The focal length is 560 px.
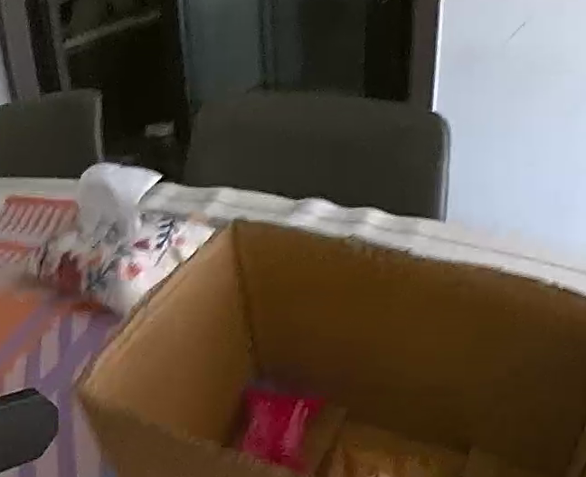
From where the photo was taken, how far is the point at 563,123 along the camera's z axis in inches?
47.63

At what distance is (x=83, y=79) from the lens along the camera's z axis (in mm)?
2272

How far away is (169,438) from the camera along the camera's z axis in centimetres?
20.0

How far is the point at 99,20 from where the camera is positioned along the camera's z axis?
2.811 meters

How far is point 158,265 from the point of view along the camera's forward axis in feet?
1.718

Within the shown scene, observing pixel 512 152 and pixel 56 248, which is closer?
pixel 56 248

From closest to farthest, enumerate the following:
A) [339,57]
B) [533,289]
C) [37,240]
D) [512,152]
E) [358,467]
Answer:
[533,289], [358,467], [37,240], [512,152], [339,57]

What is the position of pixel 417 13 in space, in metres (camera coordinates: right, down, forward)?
(0.265, -0.556, 1.245)

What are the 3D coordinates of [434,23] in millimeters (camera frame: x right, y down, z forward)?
(305, -532, 1241)

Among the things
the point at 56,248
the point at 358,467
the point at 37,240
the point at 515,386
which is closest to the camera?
the point at 515,386

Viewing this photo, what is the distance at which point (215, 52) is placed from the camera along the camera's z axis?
5.489 feet

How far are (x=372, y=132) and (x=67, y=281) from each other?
40.1 cm

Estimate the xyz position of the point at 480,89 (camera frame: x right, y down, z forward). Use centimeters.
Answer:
(42.7, -38.0, 126.9)

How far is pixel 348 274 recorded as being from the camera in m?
0.308

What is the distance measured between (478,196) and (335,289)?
1.182 m

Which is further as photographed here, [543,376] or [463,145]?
[463,145]

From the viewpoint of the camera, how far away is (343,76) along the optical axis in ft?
5.035

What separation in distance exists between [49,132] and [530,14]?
1.020 metres

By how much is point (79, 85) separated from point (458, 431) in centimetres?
234.0

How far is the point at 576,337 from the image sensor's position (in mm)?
255

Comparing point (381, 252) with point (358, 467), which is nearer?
point (381, 252)

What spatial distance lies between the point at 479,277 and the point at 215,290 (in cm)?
15.0

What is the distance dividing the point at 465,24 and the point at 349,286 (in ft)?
3.631
